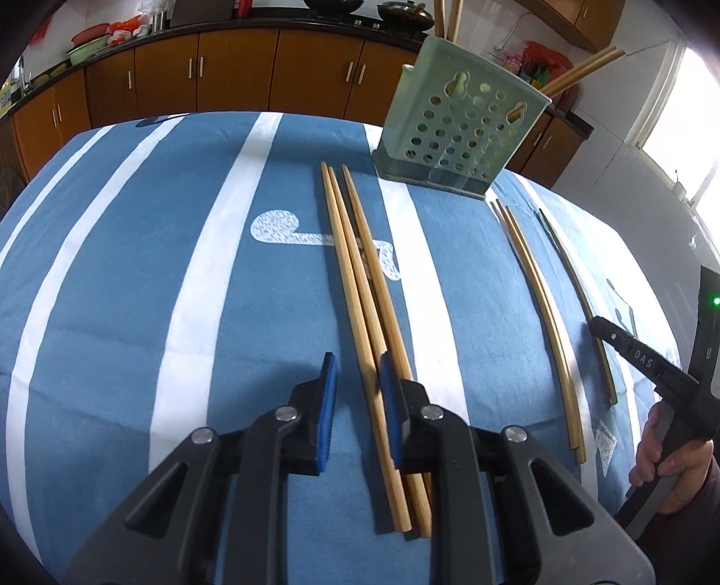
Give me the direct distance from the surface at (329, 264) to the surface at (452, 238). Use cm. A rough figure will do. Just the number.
11
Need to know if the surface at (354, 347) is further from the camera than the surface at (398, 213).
No.
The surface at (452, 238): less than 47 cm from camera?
Yes.
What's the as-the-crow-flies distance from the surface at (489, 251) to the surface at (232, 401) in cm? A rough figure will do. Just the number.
23
